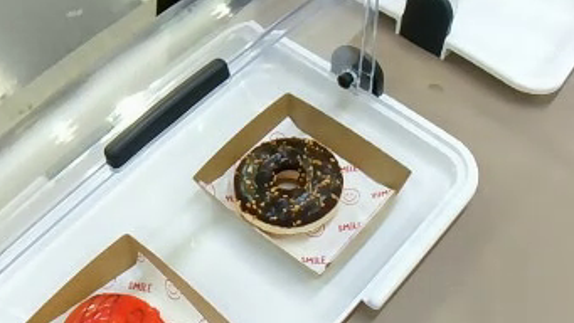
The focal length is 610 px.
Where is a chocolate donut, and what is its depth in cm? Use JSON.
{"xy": [288, 179], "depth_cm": 51.5}
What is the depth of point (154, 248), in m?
0.510
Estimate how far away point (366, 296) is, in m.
0.465
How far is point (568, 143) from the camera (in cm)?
56.2
